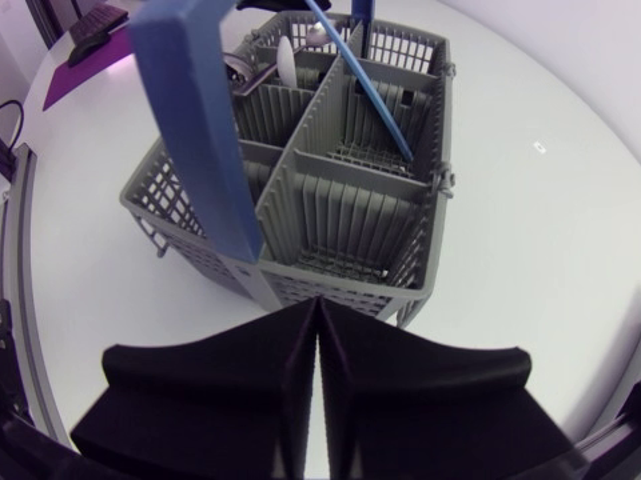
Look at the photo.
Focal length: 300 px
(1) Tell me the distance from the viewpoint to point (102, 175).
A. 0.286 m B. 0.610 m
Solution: A.
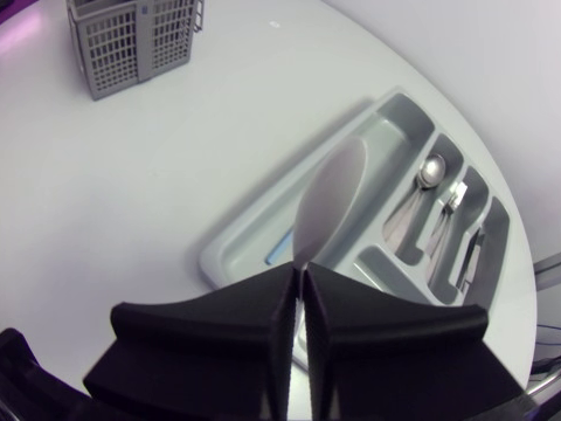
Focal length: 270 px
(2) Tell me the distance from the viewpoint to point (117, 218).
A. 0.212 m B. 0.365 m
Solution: A.
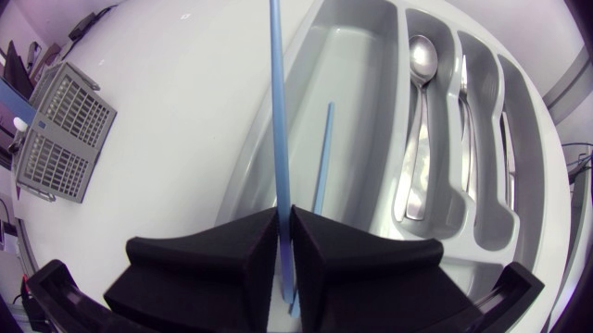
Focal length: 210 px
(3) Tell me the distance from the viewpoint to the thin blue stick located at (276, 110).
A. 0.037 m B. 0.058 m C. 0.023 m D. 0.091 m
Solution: D.
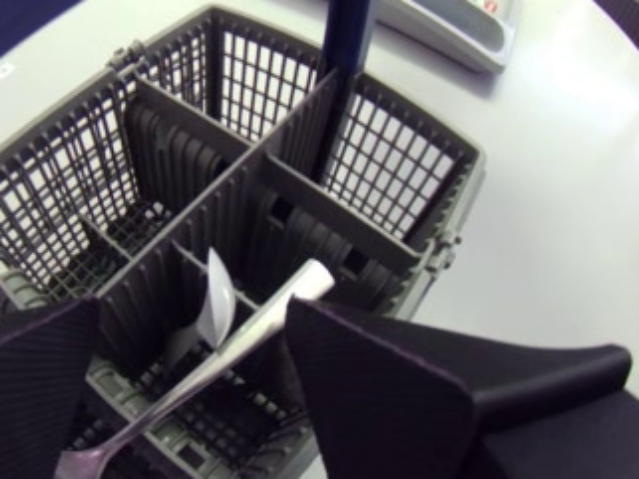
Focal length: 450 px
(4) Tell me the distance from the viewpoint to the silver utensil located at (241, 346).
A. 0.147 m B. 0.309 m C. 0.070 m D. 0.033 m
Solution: A.
